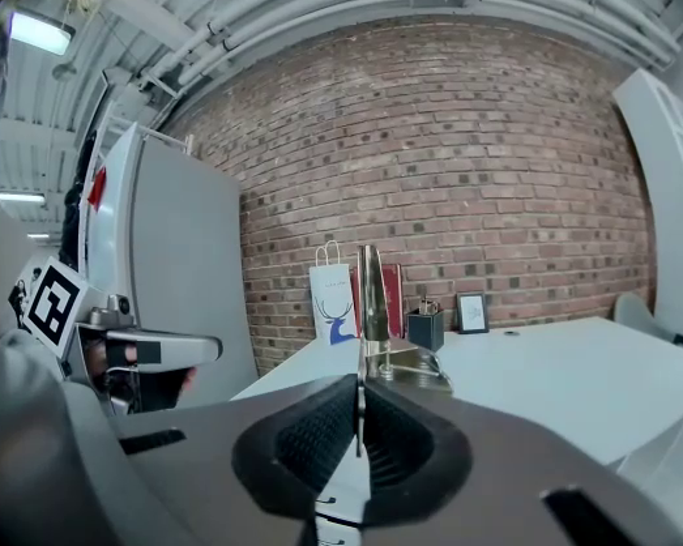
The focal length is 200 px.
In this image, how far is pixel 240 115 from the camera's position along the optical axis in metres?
0.965

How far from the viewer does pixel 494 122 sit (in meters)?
0.559

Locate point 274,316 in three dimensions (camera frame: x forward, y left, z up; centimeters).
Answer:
(90.7, 31.9, -20.6)

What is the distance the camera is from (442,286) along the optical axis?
2.187 feet

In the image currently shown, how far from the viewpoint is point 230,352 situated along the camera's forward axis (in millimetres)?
751

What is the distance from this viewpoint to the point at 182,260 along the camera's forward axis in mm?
584

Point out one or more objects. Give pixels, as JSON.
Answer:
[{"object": "blade", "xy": [372, 294]}]

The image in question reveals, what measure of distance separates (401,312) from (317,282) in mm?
293

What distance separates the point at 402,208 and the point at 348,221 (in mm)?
219

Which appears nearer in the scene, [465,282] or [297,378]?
[297,378]

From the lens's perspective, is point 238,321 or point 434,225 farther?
point 238,321

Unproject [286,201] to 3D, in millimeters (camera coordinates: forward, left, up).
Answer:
(864, 250, 323)

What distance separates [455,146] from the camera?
0.625 m

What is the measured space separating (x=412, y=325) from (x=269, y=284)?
2.188ft

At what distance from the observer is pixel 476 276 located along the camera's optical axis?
0.625 metres

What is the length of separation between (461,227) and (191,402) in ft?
3.743

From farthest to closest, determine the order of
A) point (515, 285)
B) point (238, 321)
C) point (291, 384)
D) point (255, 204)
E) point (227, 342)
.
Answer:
point (255, 204)
point (238, 321)
point (227, 342)
point (515, 285)
point (291, 384)

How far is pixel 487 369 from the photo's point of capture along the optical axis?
367 mm
